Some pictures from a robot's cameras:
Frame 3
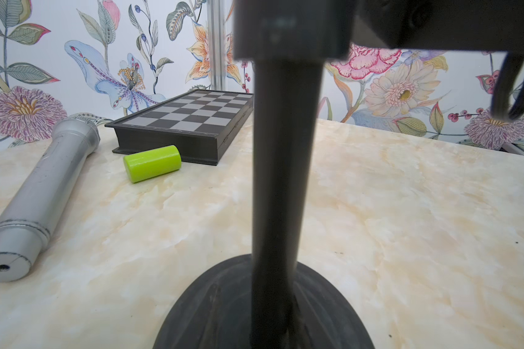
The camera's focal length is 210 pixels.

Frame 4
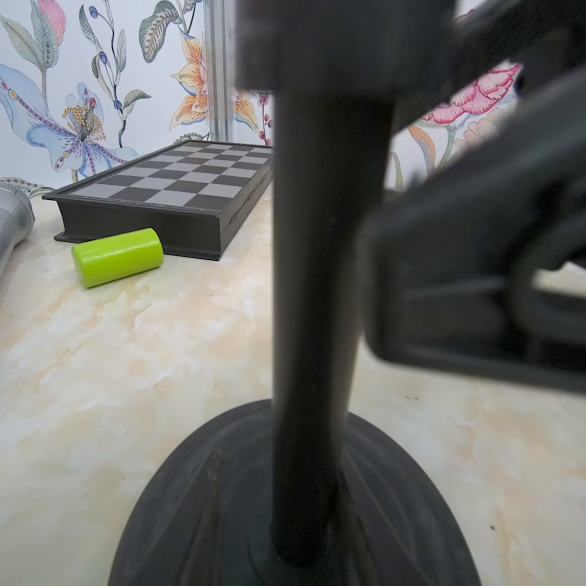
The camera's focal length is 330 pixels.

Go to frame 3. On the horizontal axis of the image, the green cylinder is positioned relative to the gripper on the left.
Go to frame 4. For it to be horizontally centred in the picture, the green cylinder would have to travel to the right.
